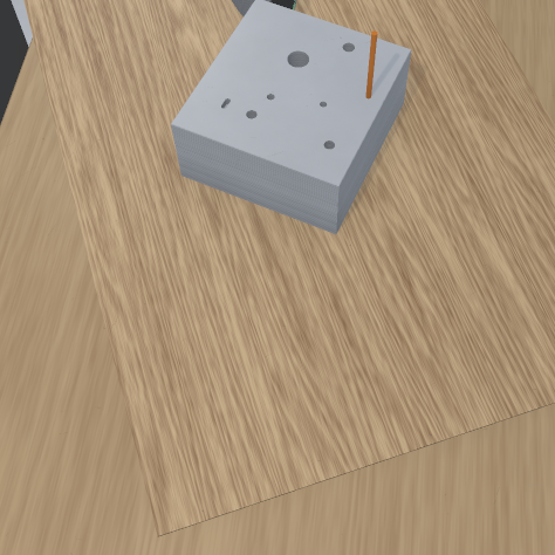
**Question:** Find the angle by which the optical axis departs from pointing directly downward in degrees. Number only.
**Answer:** 30

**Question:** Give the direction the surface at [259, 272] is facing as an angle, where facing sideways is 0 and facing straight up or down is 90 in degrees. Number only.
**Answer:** 90

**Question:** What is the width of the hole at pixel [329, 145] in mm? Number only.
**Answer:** 8

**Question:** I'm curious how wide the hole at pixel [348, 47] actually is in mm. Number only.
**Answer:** 10

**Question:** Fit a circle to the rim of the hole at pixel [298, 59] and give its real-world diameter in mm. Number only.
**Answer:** 18

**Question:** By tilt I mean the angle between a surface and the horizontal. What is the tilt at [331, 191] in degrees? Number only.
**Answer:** 90

